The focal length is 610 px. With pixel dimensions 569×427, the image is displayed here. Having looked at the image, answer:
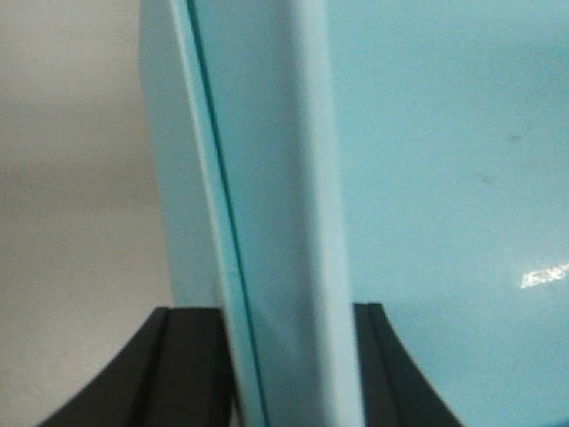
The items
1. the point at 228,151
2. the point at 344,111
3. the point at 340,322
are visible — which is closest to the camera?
the point at 340,322

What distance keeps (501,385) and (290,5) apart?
0.458ft

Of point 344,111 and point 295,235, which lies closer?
point 295,235

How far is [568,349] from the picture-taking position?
18.4cm

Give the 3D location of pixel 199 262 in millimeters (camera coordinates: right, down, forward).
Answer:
(-18, 10, 127)

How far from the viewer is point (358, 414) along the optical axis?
2.85 inches

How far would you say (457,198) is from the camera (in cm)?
17.5

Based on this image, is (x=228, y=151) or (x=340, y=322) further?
(x=228, y=151)

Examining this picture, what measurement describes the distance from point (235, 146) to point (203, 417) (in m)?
0.042

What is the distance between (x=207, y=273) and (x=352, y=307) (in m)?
0.031

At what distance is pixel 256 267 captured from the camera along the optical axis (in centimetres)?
9.3

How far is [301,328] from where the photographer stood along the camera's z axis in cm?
7.7

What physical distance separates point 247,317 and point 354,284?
71 millimetres

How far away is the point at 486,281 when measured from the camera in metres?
0.176

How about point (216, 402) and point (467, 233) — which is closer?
point (216, 402)

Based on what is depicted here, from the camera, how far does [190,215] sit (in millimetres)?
135

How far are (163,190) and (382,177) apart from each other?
3.12 inches

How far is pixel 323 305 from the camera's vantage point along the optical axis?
0.236 feet

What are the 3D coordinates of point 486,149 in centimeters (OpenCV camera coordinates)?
(5.9, -1.9, 18.2)

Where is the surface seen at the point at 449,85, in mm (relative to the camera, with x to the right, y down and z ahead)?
(48, -37, 179)

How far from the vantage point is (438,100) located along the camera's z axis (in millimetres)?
176

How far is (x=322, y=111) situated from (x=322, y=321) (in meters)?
0.024

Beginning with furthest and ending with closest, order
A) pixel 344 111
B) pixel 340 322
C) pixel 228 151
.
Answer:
1. pixel 344 111
2. pixel 228 151
3. pixel 340 322
